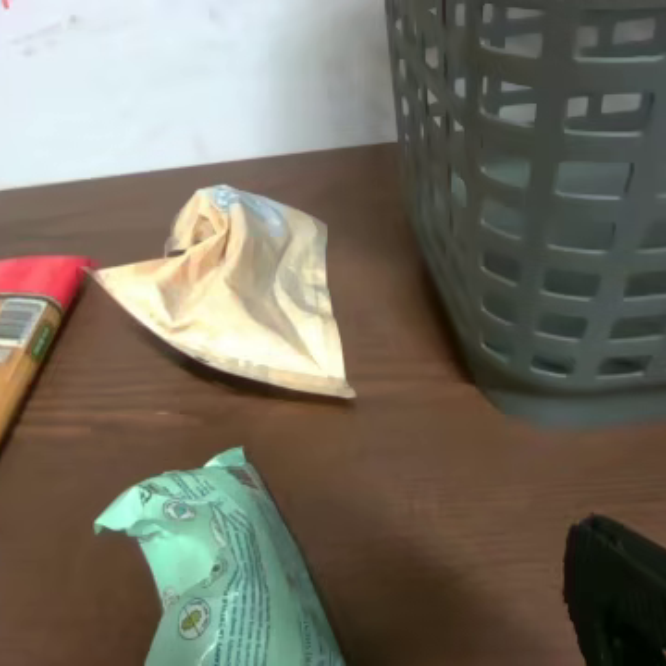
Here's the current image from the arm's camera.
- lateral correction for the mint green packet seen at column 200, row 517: left
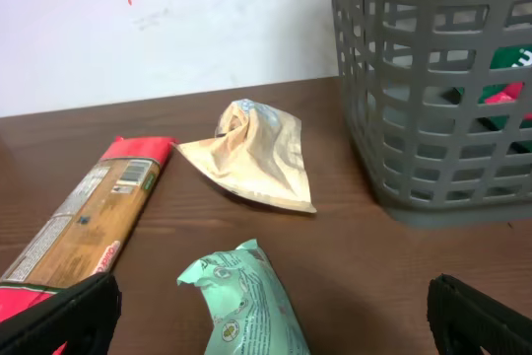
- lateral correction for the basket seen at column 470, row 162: right
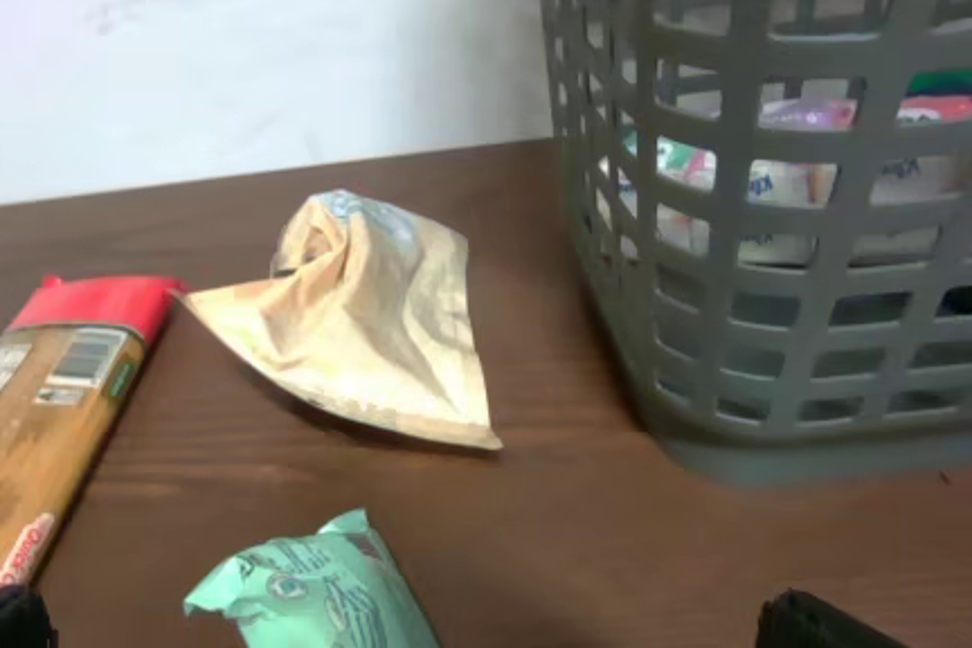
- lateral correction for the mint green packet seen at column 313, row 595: left
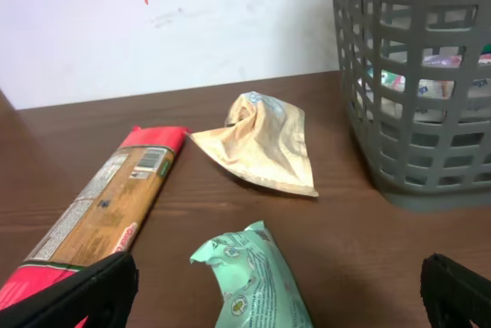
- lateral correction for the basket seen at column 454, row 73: right
